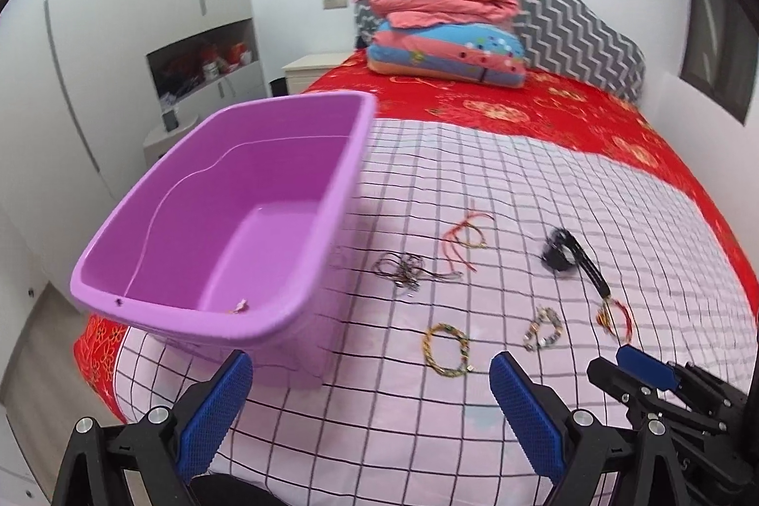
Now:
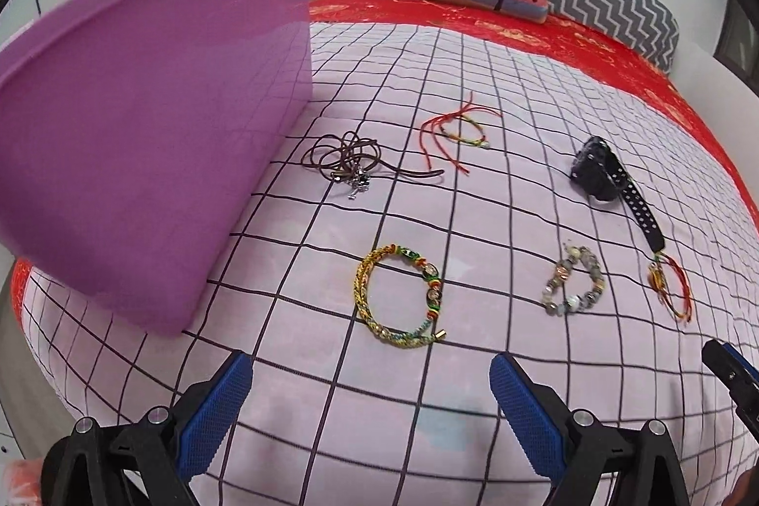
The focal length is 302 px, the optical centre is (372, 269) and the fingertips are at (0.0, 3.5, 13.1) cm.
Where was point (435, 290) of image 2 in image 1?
[464, 345]
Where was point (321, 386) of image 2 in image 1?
[414, 401]
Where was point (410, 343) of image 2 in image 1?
[455, 374]
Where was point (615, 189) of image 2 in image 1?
[573, 262]
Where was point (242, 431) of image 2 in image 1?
[374, 432]
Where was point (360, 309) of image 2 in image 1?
[428, 360]
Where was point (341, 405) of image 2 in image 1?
[426, 409]
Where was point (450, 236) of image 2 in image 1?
[469, 313]
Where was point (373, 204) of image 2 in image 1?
[424, 299]
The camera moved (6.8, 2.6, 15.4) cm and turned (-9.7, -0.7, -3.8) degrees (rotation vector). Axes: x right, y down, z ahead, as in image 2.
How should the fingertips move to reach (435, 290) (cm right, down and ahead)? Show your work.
Same point in image 1: (464, 345)
Lens distortion: too large to triangulate
Depth by eye ≈ 18.1 cm
Right of the camera = (x − centre x) × depth ÷ focal length = (435 − 372) × 18.1 ÷ 302 = 3.8 cm
Down from the camera = (y − centre y) × depth ÷ focal length = (290 − 269) × 18.1 ÷ 302 = 1.3 cm
From the fingertips = (right, down, depth) − fingertips = (3.8, 1.3, 18.1) − (0.0, 3.5, 13.1) = (3.8, -2.2, 5.0) cm
Would the fingertips close on that exact spot? no
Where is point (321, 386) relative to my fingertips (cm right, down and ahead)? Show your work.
Same point in image 1: (414, 401)
Lens distortion: too large to triangulate
Depth by eye ≈ 15.3 cm
Right of the camera ≈ -2.7 cm
Down from the camera ≈ 6.3 cm
From the fingertips = (right, down, depth) − fingertips = (-2.7, 6.3, 15.3) − (0.0, 3.5, 13.1) = (-2.7, 2.8, 2.2) cm
Would the fingertips close on that exact spot? no
